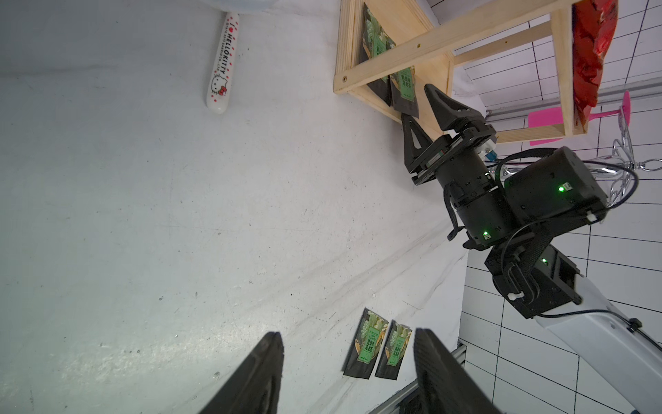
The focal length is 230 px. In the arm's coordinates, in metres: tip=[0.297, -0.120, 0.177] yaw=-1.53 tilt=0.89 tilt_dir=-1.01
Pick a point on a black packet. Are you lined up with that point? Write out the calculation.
Black packet: pixel (371, 331)
Where the gripper would land if it went straight down: (209, 259)
Gap right in the image ≈ 0.229 m
Gap up in the image ≈ -0.156 m
Image right, in the arm's axes = (cos(yaw), sin(yaw)) = (cos(-1.53), sin(-1.53)) = (0.041, -0.999)
Image up, in the arm's axes = (-sin(yaw), cos(yaw)) = (0.999, 0.041)
Move = gap right × image right + gap up × image up = 0.229 × (0.041, -0.999) + (-0.156) × (0.999, 0.041) = (-0.146, -0.235) m
Goal = tip + move = (0.297, -0.120) + (-0.146, -0.235) = (0.151, -0.355) m
Length of the move = √((-0.146)² + (-0.235)²) = 0.277 m
Lined up (within 0.02 m)? 0.277 ≥ 0.02, so no
